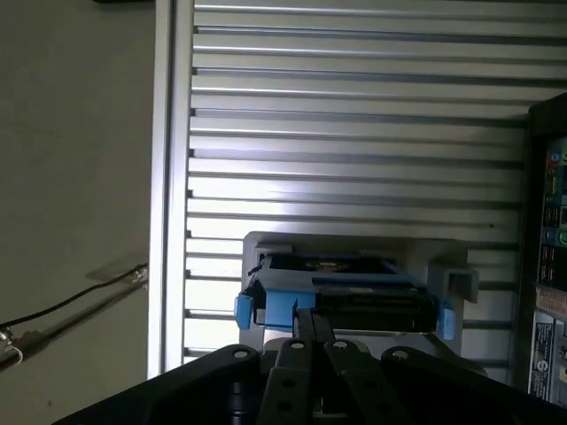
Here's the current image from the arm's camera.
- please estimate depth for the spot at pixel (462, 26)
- Approximately 330 mm.
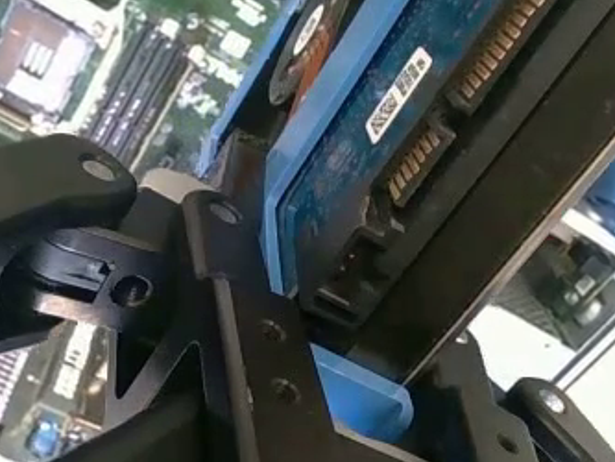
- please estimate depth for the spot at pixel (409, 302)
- Approximately 107 mm.
